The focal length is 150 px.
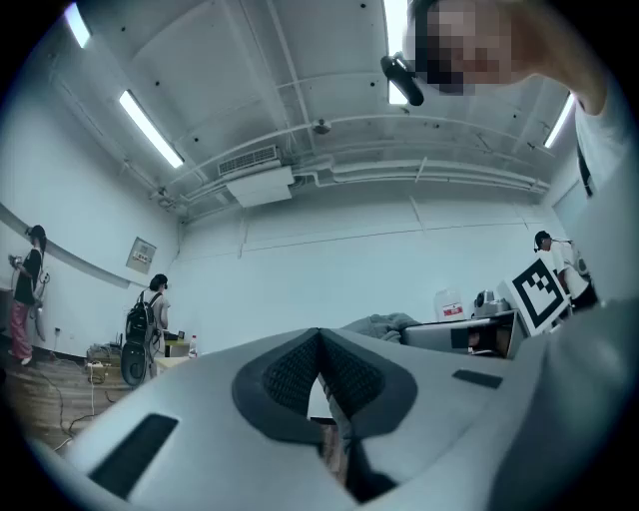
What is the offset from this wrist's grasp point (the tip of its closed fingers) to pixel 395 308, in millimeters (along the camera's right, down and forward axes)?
(863, 552, 1412)

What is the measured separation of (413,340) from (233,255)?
8.437ft

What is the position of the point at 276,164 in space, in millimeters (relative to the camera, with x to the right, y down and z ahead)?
(-549, -1196, 1774)

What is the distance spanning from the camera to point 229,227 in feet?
8.311

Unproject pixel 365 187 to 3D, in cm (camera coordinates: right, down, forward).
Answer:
(80.0, -113.0, 232.5)

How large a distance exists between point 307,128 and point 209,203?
2.356 metres

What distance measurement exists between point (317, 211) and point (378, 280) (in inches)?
53.96

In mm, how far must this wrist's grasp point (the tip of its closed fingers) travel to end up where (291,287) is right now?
1815

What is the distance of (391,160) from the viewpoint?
67.30 inches

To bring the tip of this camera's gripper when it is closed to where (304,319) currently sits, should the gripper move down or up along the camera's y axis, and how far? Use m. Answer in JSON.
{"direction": "down", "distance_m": 0.704}

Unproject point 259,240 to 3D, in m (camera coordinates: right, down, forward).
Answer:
(-0.928, -0.234, 2.287)

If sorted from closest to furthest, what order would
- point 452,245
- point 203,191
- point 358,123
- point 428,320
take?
1. point 428,320
2. point 452,245
3. point 358,123
4. point 203,191

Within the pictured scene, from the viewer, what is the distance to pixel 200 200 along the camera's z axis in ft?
7.692

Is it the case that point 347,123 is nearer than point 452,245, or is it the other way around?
point 452,245

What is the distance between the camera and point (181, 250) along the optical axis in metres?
2.621

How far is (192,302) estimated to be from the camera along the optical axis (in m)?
2.036

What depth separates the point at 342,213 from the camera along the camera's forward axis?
2185 mm

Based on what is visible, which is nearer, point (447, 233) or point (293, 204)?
point (447, 233)

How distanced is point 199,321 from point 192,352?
4.074ft

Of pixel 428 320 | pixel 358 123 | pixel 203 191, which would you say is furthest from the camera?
pixel 203 191

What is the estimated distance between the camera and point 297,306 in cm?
174.1

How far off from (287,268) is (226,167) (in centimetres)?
166.6

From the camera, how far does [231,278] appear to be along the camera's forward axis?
207.3 centimetres

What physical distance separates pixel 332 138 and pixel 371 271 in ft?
7.074

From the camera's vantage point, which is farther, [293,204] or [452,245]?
[293,204]

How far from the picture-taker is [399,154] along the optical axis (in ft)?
5.528

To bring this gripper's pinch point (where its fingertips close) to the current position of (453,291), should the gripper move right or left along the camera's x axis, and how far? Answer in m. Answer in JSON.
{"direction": "right", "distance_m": 1.382}
